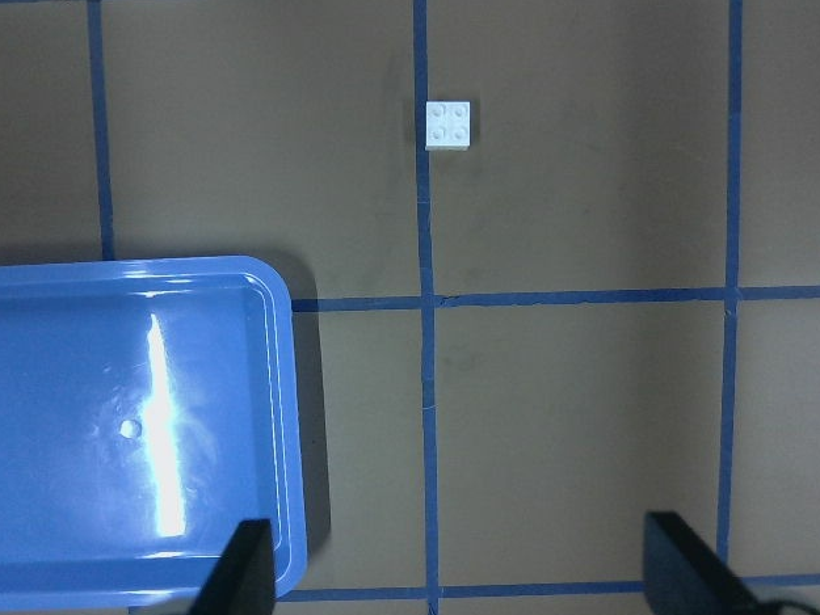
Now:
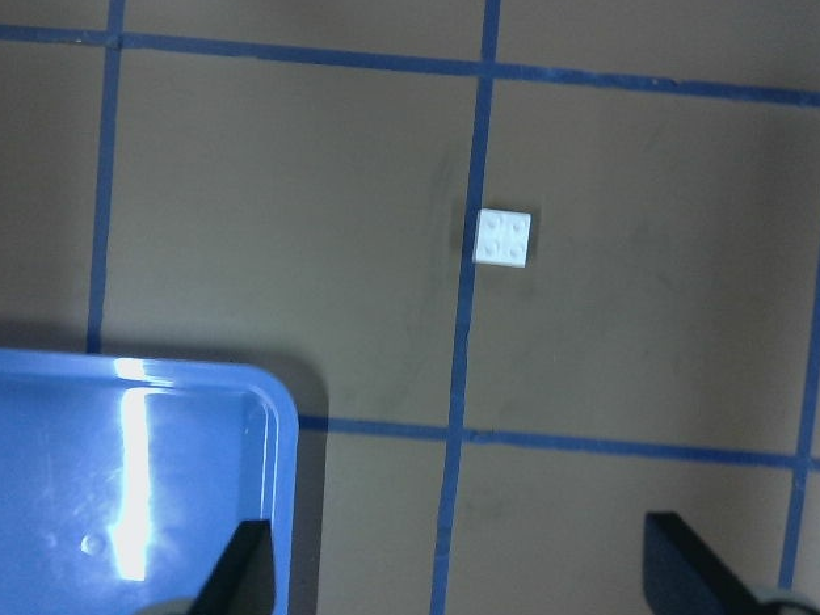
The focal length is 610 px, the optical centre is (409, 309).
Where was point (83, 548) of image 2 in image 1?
[123, 433]
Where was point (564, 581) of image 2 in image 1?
[536, 418]
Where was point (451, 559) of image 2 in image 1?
[437, 409]
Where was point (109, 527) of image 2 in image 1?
[142, 413]
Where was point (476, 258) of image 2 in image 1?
[427, 146]
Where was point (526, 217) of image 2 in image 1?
[466, 103]
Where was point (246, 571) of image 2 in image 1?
on the gripper
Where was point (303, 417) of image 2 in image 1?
[296, 300]
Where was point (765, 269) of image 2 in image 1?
[681, 127]
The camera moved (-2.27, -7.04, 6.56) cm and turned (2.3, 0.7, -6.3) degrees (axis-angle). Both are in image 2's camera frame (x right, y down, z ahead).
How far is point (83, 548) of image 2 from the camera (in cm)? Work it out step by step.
Same point in image 1: (123, 433)
Lens distortion: small
Without the rotation = (123, 433) rotated by (-2.3, -0.7, 6.3) degrees = (98, 426)
Parallax in y = 426 − 548 = -122 px
Pixels from centre = 426 − 309 = 117 px
Depth = (focal length × move down − pixels from centre × move ahead) ÷ parallax = (610 × (-7.04) − 117 × 6.56) ÷ (-122) = (-4294.4 − 767.52) ÷ (-122) = -5061.92 ÷ (-122) = 41.5 cm
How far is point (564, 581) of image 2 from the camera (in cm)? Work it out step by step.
Same point in image 1: (536, 418)
Lens distortion: small
Without the rotation = (536, 418) rotated by (-2.3, -0.7, 6.3) degrees = (515, 456)
Parallax in y = 456 − 581 = -125 px
Pixels from centre = 456 − 309 = 147 px
Depth = (focal length × move down − pixels from centre × move ahead) ÷ parallax = (610 × (-7.04) − 147 × 6.56) ÷ (-125) = (-4294.4 − 964.32) ÷ (-125) = -5258.72 ÷ (-125) = 42.1 cm
